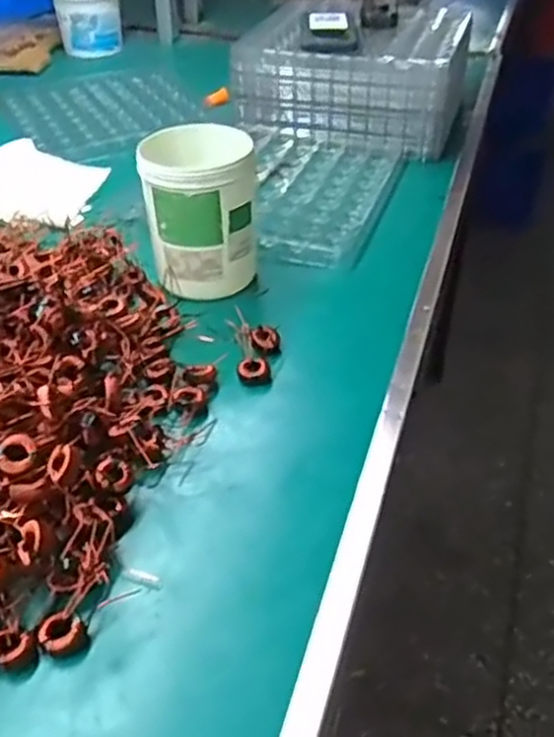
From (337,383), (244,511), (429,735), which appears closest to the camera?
(244,511)

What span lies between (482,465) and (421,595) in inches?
12.65

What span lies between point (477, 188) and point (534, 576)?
47.04 inches

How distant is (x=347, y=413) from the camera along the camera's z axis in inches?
23.72

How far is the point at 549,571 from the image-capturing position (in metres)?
1.312

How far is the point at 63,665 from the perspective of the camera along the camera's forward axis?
1.421ft

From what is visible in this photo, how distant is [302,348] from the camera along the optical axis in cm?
66.3

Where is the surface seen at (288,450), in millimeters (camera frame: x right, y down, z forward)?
(9, 63, 571)

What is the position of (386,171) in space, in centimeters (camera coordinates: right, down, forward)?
(13.9, -24.9, 93.5)

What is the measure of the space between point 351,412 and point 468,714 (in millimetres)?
753

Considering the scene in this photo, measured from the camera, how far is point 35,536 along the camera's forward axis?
0.439m

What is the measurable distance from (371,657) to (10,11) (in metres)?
1.343

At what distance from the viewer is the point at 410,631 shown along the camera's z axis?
4.002 feet

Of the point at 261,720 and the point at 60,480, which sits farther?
the point at 60,480

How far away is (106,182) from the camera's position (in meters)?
0.909

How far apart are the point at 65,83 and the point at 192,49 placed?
0.830 ft

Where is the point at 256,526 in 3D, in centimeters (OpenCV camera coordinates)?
(-1.4, 10.9, 51.1)

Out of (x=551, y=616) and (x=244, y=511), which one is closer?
(x=244, y=511)

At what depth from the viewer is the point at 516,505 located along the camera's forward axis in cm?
142.4

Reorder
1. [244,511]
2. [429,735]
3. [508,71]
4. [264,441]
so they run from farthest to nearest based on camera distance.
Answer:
[508,71] > [429,735] > [264,441] > [244,511]

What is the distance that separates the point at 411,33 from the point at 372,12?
6.2 centimetres

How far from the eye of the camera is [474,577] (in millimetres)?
1301

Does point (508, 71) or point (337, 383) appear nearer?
point (337, 383)
